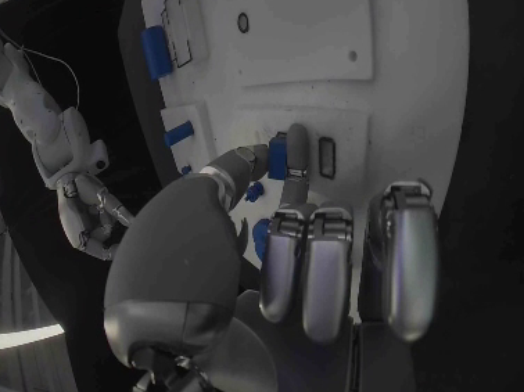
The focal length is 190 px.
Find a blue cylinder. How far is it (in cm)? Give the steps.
Location: (154, 45)
Opposite edges: (151, 28), (162, 77)
Span in pixels = √((162 − 151)² + (77 − 28)²) = 50 px
Real span ≈ 5.9 cm
Distance from the camera = focal length × real span ÷ span in pixels = 190 × 5.9 ÷ 50 = 22.4 cm
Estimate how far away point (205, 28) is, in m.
0.162
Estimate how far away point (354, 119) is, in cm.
9.5
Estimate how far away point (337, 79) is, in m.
0.093
